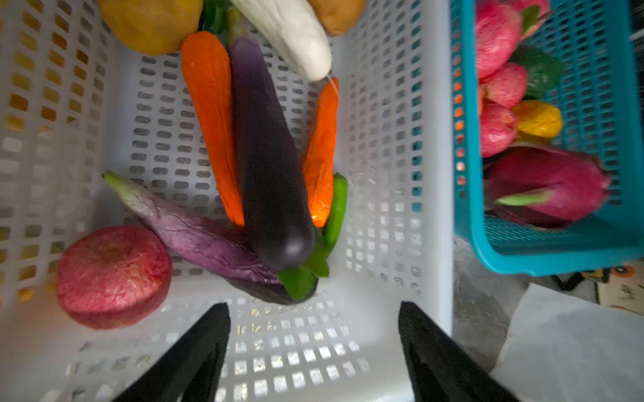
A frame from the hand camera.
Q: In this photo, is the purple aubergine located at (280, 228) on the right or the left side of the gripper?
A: left
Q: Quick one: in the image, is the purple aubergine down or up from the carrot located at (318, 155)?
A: down
